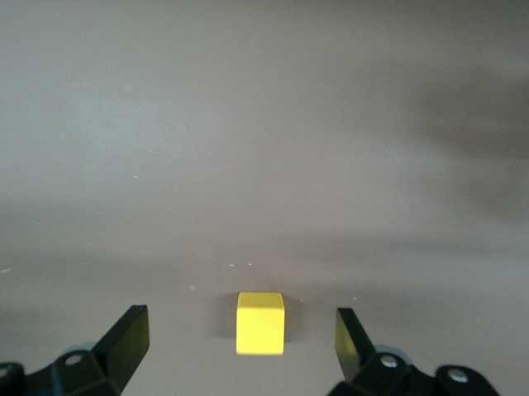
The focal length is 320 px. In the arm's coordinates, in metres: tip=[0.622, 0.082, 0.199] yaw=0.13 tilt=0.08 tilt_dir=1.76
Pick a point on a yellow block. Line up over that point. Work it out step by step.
Yellow block: pixel (259, 309)
Where the gripper would land: (256, 243)
Error right in the picture ≈ 0.004 m
Error up in the picture ≈ -0.061 m
Picture right, in the arm's axes = (cos(yaw), sin(yaw)) = (cos(0.13), sin(0.13)) = (0.992, 0.130)
Picture up, in the arm's axes = (-sin(yaw), cos(yaw)) = (-0.130, 0.992)
Move = error right × picture right + error up × picture up = 0.004 × (0.992, 0.130) + (-0.061) × (-0.130, 0.992) = (0.012, -0.060) m
Target = tip + move = (0.622, 0.082) + (0.012, -0.060) = (0.634, 0.022) m
Distance to move = √(0.012² + (-0.060)²) = 0.061 m
Lined up already (within 0.02 m)? 0.061 ≥ 0.02, so no
